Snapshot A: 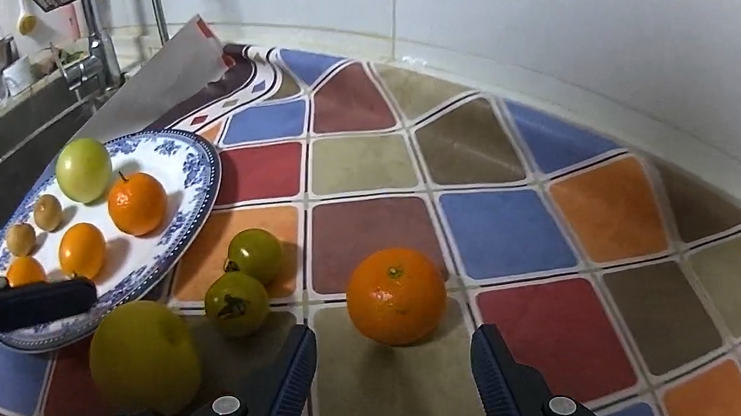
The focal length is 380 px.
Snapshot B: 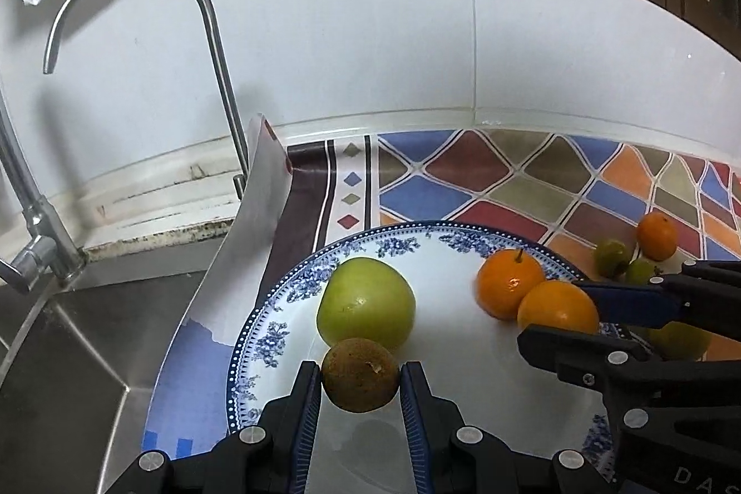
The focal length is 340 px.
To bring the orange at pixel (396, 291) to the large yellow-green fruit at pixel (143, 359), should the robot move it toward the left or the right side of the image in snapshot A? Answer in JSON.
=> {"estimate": "left"}
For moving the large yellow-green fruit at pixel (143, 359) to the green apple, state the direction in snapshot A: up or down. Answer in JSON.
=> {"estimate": "up"}
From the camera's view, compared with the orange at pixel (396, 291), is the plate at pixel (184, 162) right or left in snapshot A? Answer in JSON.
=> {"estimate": "left"}
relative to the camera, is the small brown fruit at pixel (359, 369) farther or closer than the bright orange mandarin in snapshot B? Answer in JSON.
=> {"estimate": "closer"}
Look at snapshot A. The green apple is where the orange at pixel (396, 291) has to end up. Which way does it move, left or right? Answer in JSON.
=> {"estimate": "left"}
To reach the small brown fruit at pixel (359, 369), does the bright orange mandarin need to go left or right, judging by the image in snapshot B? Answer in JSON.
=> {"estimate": "left"}
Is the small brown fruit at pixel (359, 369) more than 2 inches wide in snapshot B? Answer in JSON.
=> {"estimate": false}
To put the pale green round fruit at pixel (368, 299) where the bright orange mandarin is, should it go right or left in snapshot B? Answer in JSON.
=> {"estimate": "right"}
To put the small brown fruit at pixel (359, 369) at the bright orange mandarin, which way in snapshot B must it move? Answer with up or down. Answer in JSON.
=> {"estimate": "up"}
